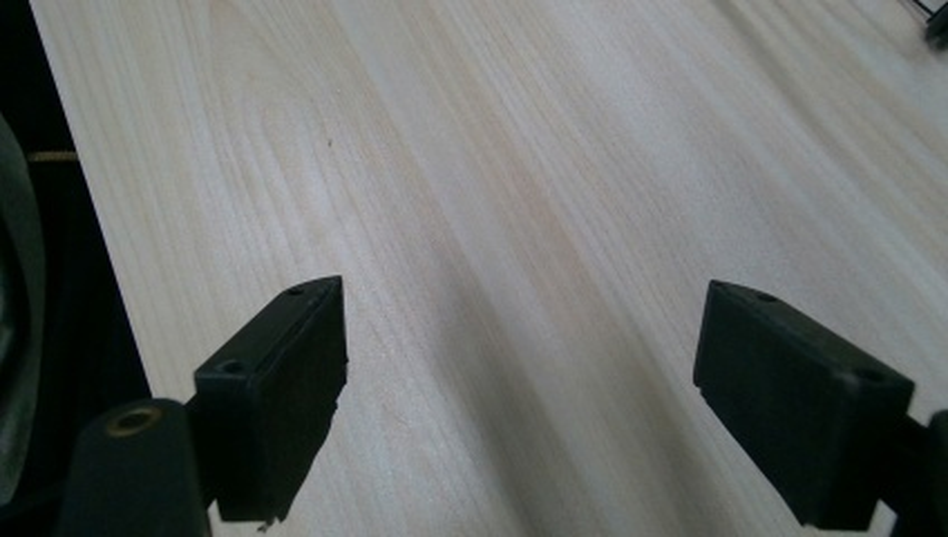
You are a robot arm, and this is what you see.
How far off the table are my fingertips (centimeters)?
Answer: 2.3 cm
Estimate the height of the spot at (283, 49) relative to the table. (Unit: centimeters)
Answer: 0.0 cm
